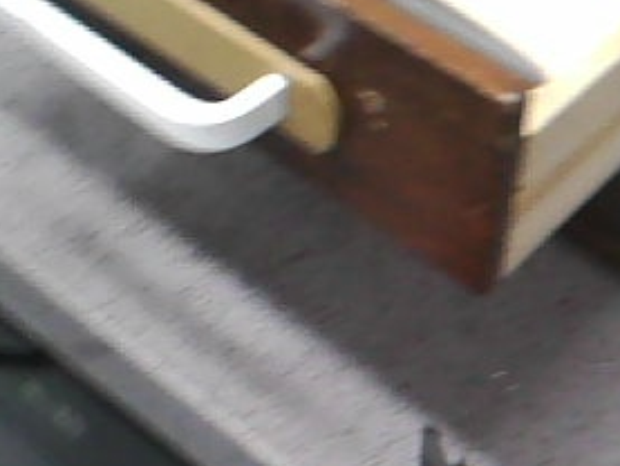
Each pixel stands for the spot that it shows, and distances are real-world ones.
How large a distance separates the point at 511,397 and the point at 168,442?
149mm

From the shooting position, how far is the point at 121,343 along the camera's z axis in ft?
1.50

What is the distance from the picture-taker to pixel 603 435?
1.381 ft

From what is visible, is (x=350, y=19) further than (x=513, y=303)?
No

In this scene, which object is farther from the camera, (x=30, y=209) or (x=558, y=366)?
(x=30, y=209)

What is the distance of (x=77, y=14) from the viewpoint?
39.2cm

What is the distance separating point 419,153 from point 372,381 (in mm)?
155

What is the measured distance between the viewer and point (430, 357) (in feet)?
1.48

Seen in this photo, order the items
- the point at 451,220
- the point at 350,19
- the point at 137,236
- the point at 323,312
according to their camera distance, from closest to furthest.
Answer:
the point at 350,19
the point at 451,220
the point at 323,312
the point at 137,236

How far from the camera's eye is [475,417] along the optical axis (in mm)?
428

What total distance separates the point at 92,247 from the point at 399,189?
20.6cm

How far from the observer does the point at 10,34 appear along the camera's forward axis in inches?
23.49

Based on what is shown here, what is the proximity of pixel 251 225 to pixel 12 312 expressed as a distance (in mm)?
119

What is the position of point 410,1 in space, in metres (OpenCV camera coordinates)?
(0.037, -0.085, 0.403)

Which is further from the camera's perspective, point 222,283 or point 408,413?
point 222,283

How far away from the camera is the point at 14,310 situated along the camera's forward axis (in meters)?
0.52

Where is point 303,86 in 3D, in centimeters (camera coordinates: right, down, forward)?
(-0.2, -4.3, 32.5)

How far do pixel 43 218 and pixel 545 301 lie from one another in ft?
0.74

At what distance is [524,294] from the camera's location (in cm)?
47.1

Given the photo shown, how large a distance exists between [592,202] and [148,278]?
0.19 m

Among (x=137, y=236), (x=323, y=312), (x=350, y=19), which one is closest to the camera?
(x=350, y=19)

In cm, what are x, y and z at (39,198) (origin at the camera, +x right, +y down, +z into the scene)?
(-12.2, -1.6, 51.4)

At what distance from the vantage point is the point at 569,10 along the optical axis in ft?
1.34
